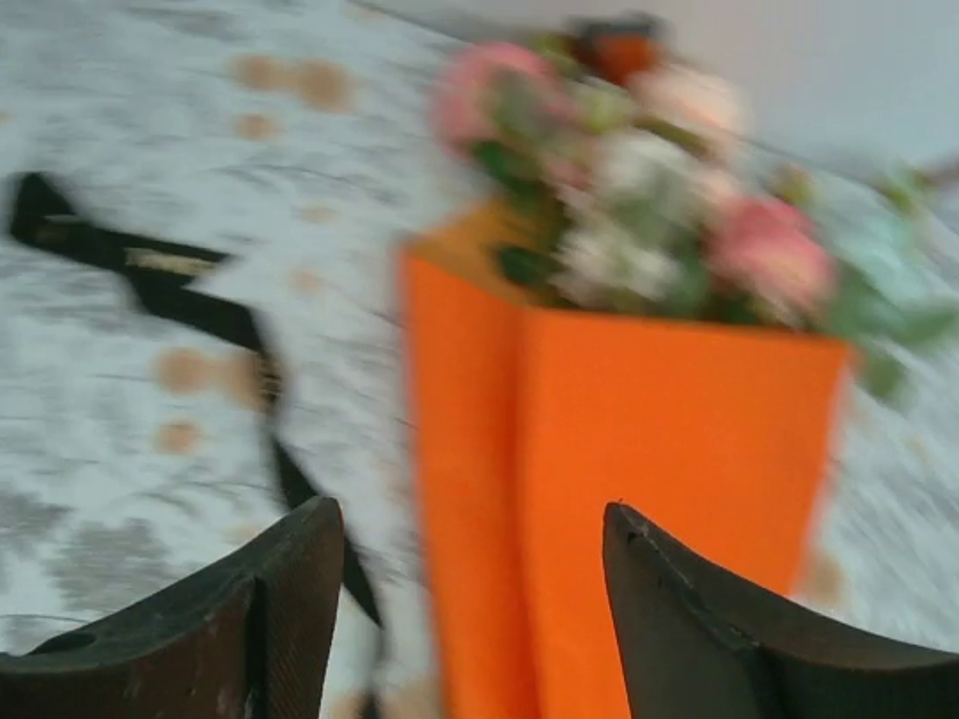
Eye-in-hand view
Query: The orange paper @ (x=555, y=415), relative to the gripper: left side or right side? Reply in plain English.
Result: Aligning the TCP with the orange paper requires a shift to the right.
Query: Quick one: is the narrow black ribbon leftward of the tool tip?
Result: Yes
Query: Please estimate how far the narrow black ribbon lies ahead of the gripper tips along its pointing axis. A rough figure will do. Reply in plain English.
Result: The axial distance from the jaws to the narrow black ribbon is 248 mm.
Query: The orange paper — how far ahead of the fingertips along the approach axis? A rough figure will do. Reply in plain English.
Result: The along-axis distance from the fingertips to the orange paper works out to 162 mm.
